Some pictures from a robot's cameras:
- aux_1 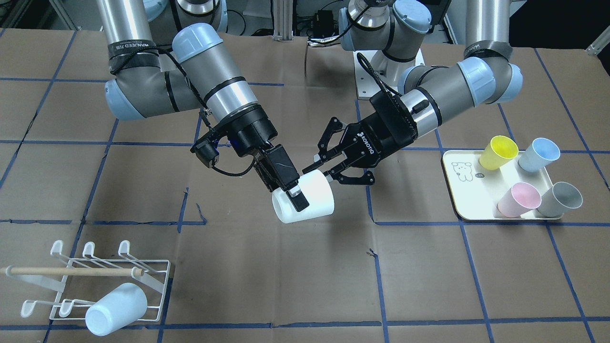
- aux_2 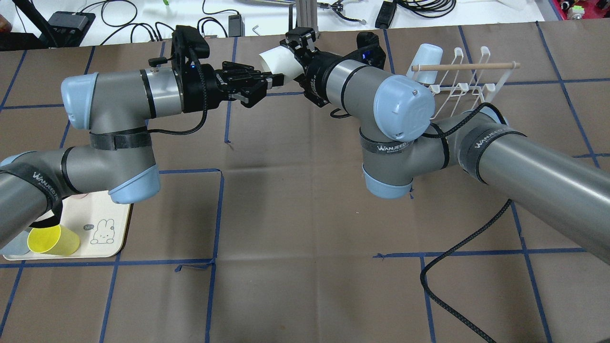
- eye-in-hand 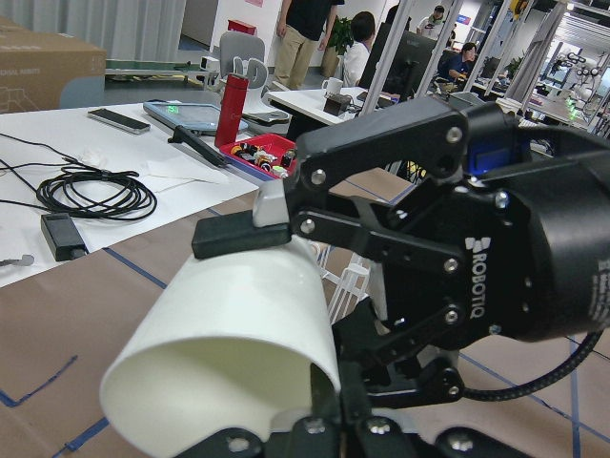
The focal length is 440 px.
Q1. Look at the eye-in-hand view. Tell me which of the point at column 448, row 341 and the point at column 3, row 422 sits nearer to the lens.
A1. The point at column 448, row 341 is in front.

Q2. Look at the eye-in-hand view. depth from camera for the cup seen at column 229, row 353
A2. Approximately 188mm.

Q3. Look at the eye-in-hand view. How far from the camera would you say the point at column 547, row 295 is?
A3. Estimated at 160mm.

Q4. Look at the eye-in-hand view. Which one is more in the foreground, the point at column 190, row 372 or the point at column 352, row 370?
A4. The point at column 352, row 370 is in front.

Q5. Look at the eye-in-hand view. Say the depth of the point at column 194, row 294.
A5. Maybe 153mm.

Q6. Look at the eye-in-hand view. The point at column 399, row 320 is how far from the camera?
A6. I'd estimate 184mm.

